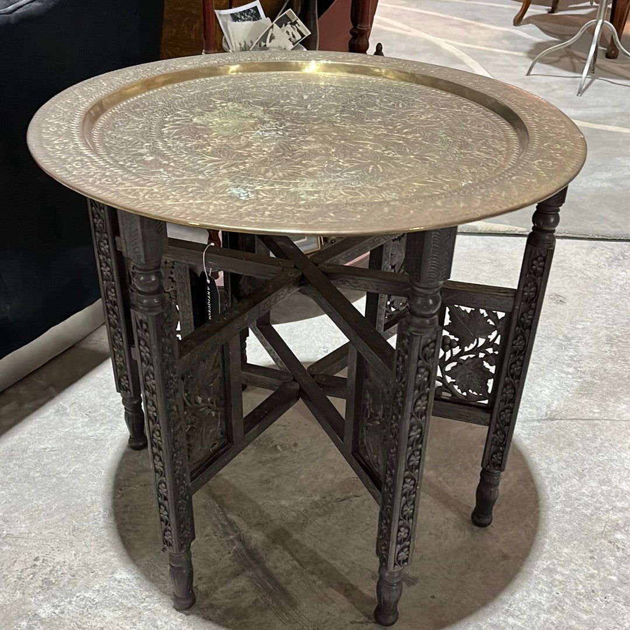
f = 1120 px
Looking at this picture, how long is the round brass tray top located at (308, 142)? 0.58 m
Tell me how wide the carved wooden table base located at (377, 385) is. 0.46 m
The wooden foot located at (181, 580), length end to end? 0.06 m
